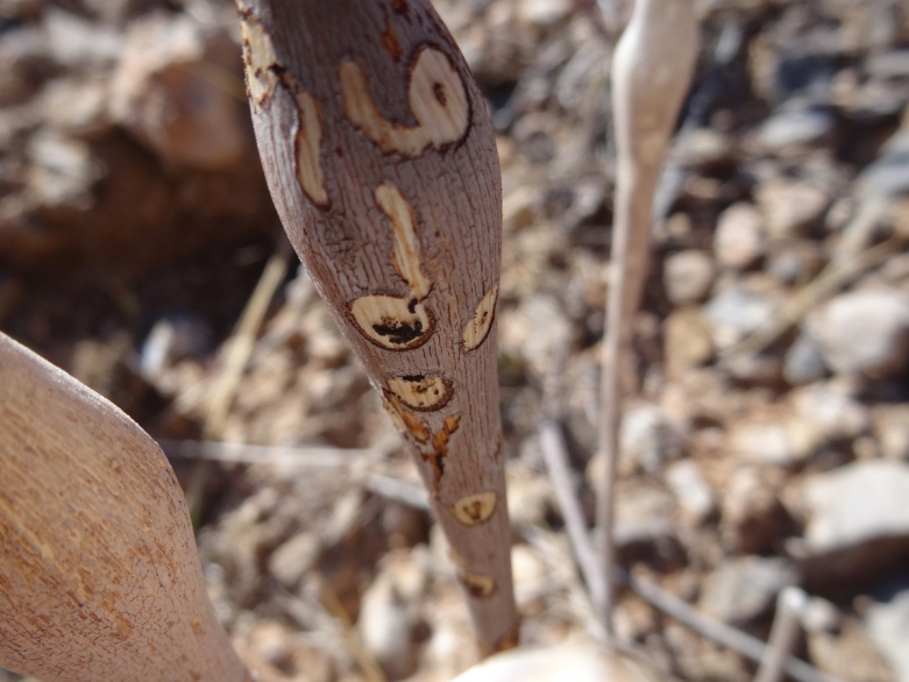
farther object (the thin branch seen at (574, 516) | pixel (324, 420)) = Pixel (324, 420)
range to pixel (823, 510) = 15 centimetres
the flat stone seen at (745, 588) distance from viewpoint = 15 centimetres
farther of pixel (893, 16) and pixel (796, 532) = Pixel (893, 16)
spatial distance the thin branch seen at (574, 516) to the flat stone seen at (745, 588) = 4 centimetres
